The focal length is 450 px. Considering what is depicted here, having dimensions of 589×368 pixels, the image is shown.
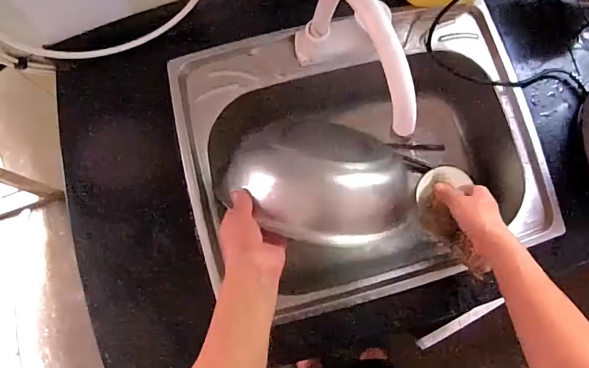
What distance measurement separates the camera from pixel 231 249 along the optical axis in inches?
17.38

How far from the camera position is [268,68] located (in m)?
0.653

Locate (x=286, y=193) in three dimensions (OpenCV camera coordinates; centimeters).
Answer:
(-0.9, 1.2, 53.0)

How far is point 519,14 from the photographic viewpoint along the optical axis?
657 mm

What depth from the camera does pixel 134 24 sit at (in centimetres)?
61.2

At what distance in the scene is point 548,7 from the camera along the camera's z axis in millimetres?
653

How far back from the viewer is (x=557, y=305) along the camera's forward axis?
14.03 inches

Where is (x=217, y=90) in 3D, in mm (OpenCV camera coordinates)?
(-113, -136, 639)

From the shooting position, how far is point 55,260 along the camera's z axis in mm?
1314

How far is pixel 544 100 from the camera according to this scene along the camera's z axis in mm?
621

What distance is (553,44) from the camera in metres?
0.645
